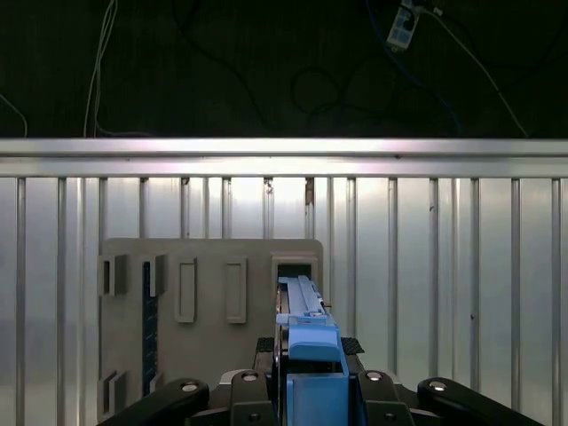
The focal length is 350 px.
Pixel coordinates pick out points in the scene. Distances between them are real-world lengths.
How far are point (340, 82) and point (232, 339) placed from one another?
1036 mm

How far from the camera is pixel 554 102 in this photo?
1.167 metres

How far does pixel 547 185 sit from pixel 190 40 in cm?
115.1

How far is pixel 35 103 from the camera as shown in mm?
1166

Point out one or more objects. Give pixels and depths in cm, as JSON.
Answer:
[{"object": "disk", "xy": [302, 297], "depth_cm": 19.3}]

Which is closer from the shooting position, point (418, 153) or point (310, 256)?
point (310, 256)

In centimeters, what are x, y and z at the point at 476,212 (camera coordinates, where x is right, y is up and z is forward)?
(18.8, 0.5, 33.9)

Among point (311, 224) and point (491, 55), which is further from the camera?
point (491, 55)

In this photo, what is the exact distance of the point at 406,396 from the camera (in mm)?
114

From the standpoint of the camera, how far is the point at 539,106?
1.167m

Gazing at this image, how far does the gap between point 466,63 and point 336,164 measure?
1.104m

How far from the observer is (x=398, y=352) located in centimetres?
33.5

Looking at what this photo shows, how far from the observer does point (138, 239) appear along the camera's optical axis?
1.077ft

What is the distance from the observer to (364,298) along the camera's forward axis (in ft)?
1.103

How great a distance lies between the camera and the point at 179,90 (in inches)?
45.79

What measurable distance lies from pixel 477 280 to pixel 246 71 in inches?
40.86

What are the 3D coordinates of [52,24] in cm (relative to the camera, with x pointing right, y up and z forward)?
(-77.6, 65.5, 117.4)

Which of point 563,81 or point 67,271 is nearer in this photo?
point 67,271
